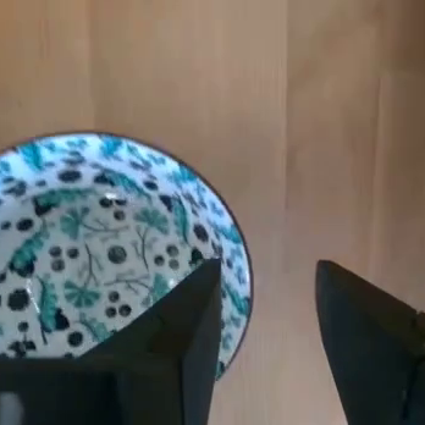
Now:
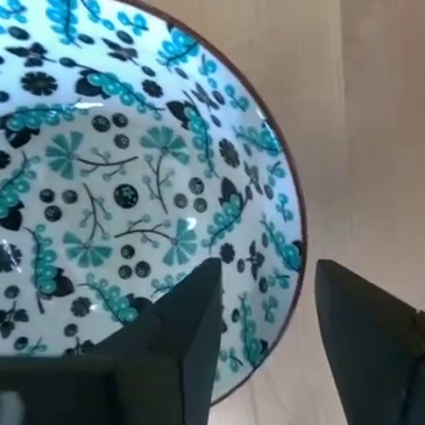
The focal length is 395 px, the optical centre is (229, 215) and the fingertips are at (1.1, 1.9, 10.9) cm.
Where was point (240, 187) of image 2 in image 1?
[206, 255]
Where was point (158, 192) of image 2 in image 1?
[142, 253]
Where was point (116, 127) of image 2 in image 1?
[116, 205]
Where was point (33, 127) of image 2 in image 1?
[54, 202]
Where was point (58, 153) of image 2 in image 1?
[68, 220]
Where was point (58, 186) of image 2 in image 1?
[64, 244]
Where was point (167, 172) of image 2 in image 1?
[151, 239]
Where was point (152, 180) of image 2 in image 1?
[138, 243]
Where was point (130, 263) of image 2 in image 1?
[115, 305]
